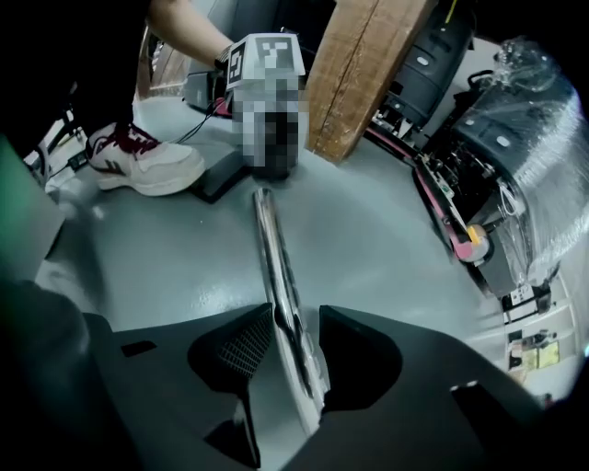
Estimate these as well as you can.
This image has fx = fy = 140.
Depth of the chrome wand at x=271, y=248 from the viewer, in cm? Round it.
17 cm, roughly.
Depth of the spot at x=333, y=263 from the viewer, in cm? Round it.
19 cm, roughly.
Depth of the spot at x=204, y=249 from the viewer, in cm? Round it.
15 cm, roughly.
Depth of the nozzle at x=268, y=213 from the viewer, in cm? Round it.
19 cm, roughly.
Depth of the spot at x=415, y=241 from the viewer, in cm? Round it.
28 cm, roughly.
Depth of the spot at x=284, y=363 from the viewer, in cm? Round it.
11 cm, roughly.
